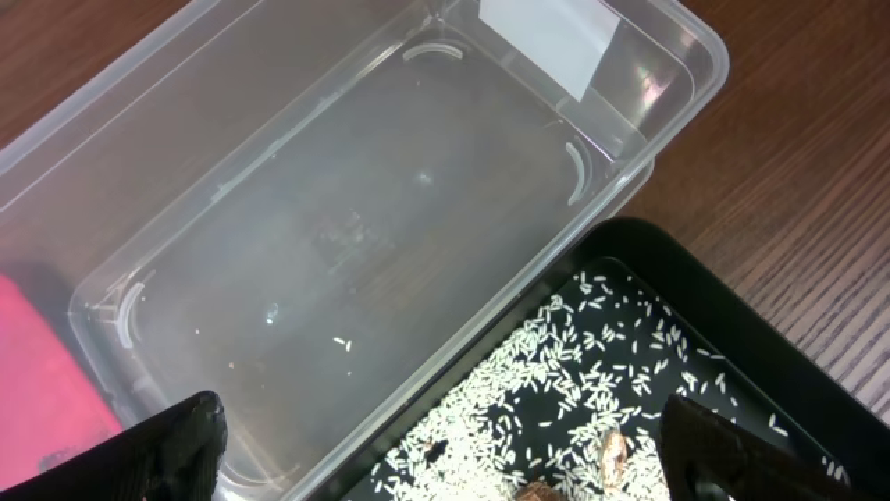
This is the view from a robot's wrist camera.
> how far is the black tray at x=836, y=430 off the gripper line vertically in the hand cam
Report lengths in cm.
9.0 cm down in the tool frame.
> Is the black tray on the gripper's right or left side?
For the black tray, it's right.
